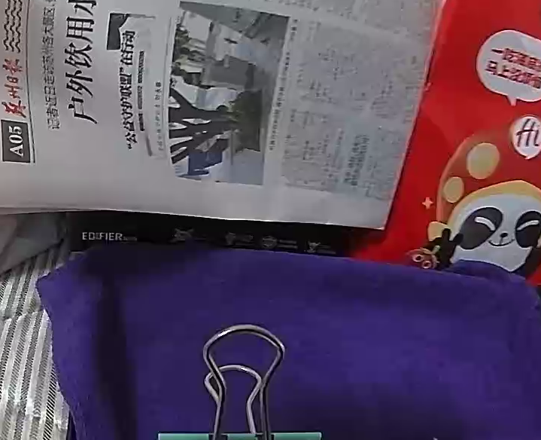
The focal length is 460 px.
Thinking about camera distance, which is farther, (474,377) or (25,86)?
(474,377)

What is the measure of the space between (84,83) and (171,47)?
0.176ft

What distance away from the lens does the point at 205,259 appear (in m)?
0.28

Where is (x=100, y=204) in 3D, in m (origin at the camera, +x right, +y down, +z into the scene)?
(-0.075, -0.010, 0.199)

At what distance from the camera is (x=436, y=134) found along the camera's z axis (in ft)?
0.99

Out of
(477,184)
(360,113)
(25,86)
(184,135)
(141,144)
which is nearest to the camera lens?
(25,86)

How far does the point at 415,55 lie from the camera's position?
0.27m

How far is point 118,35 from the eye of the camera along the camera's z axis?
226 mm

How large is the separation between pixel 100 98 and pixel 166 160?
0.05 m

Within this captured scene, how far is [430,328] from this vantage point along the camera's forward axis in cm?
31.9

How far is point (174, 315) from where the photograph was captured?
264 millimetres

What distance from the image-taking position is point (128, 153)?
0.22 m

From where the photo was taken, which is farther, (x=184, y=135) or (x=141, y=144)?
(x=184, y=135)

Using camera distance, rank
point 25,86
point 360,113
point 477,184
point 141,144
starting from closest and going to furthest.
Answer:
point 25,86 < point 141,144 < point 360,113 < point 477,184

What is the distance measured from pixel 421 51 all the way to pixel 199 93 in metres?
0.14

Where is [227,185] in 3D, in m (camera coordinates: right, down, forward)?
(-0.024, -0.020, 0.263)

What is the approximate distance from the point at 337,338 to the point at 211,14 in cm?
21.0

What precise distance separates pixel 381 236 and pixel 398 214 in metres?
0.02

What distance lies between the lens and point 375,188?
304 mm

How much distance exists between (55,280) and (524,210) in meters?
0.34

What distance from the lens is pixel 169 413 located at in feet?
0.69

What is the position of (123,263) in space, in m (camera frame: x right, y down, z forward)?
(-0.086, 0.023, 0.263)

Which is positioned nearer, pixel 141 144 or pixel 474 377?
pixel 141 144
